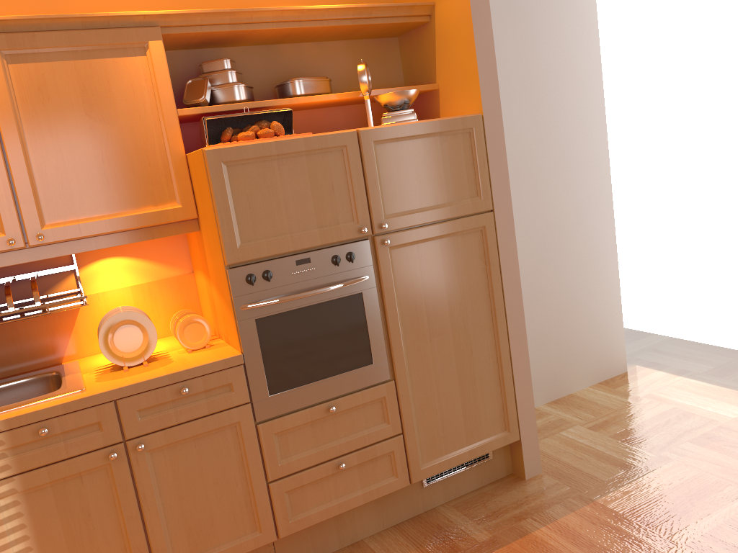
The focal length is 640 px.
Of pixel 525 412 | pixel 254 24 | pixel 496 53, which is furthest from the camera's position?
pixel 496 53

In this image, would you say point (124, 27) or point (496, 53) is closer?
point (124, 27)

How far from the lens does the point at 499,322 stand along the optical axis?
2.85 meters

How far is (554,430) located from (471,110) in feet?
5.88

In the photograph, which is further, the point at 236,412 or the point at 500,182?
the point at 500,182

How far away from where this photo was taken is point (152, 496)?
87.4 inches

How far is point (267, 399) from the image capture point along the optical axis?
7.82 ft

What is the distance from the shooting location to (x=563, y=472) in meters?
3.02

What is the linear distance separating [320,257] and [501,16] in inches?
74.2

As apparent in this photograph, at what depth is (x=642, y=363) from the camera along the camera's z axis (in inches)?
166

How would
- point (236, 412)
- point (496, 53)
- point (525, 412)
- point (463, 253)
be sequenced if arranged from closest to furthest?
point (236, 412)
point (463, 253)
point (525, 412)
point (496, 53)

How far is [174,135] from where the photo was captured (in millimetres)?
2402

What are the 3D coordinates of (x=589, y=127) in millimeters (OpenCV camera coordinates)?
(1309, -886, 3788)

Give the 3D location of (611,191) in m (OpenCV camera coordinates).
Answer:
(1.49, -0.52, 3.92)

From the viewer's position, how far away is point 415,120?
8.54 feet

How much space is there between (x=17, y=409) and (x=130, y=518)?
0.53 metres

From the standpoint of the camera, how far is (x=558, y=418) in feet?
11.8

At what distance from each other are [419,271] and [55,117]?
1.47 m

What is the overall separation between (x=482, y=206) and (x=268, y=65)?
1.15 metres

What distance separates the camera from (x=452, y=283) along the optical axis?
2725mm

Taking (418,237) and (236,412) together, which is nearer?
(236,412)

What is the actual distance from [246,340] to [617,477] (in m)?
1.81

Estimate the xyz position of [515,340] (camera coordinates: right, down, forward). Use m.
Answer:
(0.67, 0.29, 2.90)
